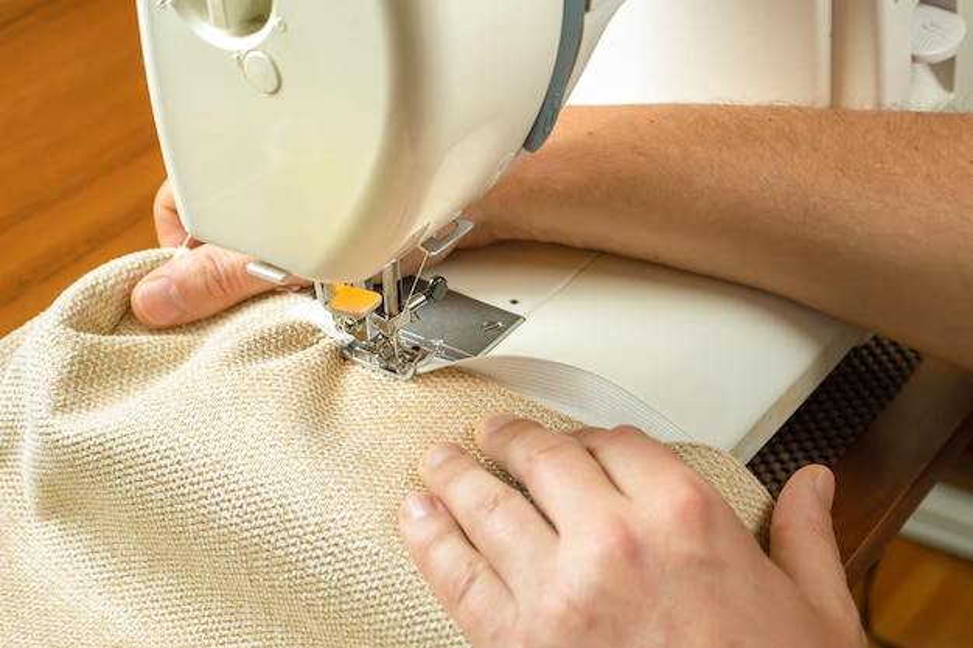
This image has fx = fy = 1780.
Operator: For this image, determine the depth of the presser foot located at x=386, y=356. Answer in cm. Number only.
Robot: 52
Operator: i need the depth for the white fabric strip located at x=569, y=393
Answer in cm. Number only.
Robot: 52
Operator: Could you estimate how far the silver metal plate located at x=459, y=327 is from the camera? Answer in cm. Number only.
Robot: 55
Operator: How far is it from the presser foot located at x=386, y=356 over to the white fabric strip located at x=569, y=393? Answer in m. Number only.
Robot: 0.05
